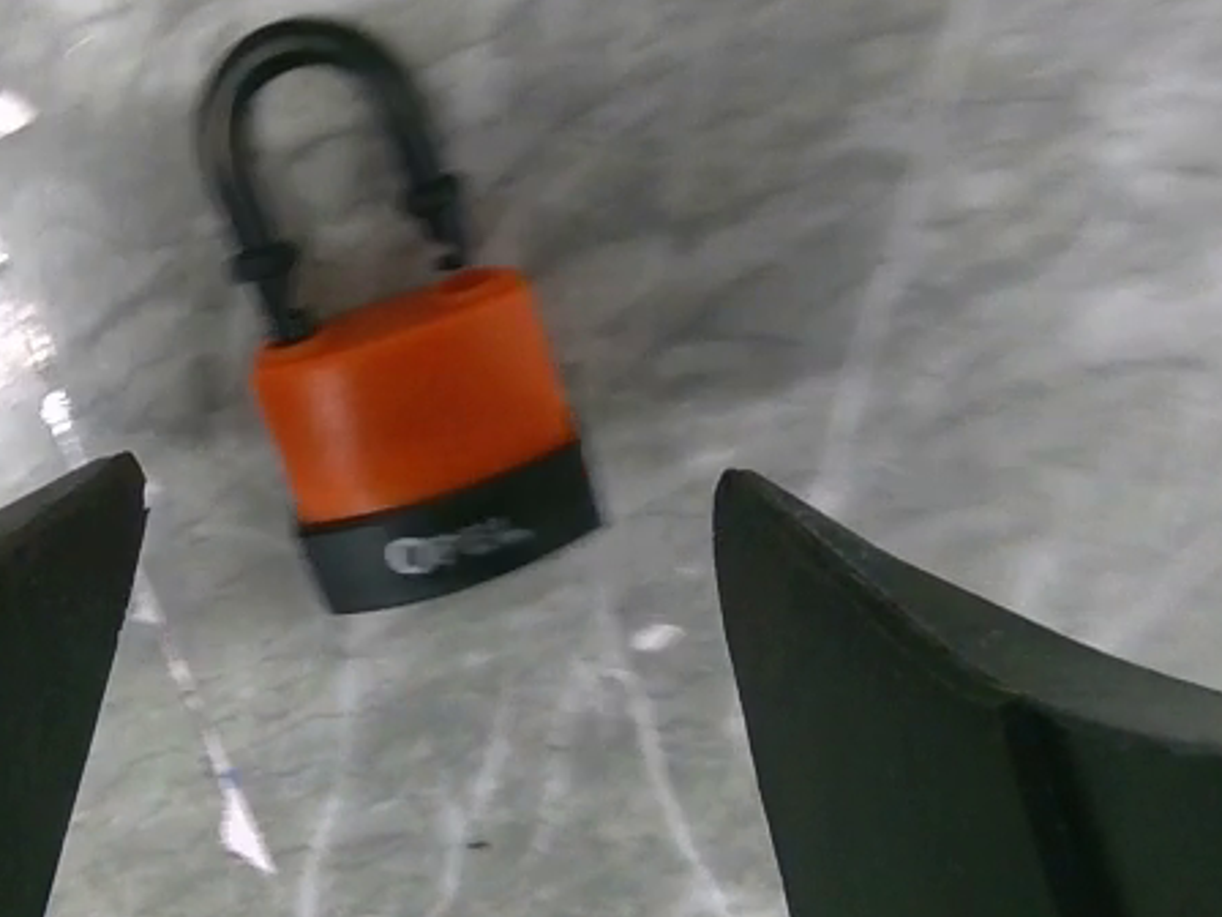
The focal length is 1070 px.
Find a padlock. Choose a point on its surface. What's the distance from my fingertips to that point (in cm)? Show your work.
Where the fingertips would meet: at (425, 486), depth ~ 14.9 cm
Padlock: at (421, 421), depth ~ 15.2 cm
Ahead = object depth - fingertip depth = 15.2 - 14.9 = 0.3 cm
Right of the fingertips ~ -0.1 cm
Down from the fingertips ~ -0.9 cm
Straight-line distance = sqrt(ahead**2 + right**2 + down**2) = sqrt(0.3**2 + (-0.1)**2 + (-0.9)**2) = 1.0 cm
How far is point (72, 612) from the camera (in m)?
0.126
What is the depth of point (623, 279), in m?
0.172
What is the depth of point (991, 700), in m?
0.072
